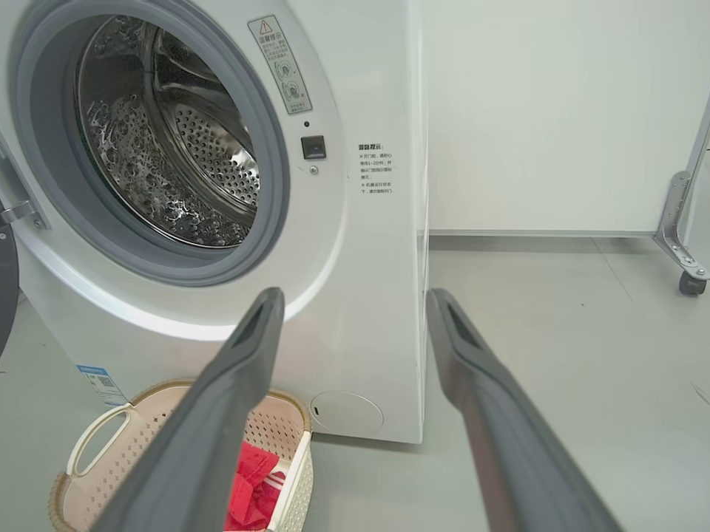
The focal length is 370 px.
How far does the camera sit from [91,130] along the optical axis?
44.0cm

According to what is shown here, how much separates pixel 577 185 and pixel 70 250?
0.951 meters

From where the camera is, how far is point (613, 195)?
82.0 centimetres

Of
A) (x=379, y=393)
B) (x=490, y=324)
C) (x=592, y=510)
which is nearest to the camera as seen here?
(x=592, y=510)

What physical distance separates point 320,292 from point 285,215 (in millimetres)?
88

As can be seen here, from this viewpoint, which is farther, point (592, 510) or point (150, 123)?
point (150, 123)

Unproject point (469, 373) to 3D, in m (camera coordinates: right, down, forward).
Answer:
(0.023, 0.022, 0.075)

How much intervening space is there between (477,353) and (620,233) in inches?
39.03

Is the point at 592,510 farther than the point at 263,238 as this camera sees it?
No

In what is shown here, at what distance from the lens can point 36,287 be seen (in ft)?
1.529

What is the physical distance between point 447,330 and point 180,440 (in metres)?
0.059

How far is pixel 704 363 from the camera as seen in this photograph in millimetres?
605

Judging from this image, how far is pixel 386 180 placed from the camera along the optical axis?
302 mm

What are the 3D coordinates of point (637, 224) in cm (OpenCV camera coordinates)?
(64.6, -9.6, 84.5)

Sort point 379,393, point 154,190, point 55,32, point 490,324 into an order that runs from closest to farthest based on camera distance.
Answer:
point 55,32, point 379,393, point 154,190, point 490,324

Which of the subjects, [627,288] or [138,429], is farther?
[627,288]

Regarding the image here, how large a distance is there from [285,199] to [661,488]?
57.3 cm

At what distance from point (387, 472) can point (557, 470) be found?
19.89 inches

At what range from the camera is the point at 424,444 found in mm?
527

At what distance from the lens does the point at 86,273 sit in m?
0.456

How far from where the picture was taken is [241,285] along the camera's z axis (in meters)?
0.419

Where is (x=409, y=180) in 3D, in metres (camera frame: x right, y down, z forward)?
(0.044, -0.069, 0.299)

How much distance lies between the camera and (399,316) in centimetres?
37.8
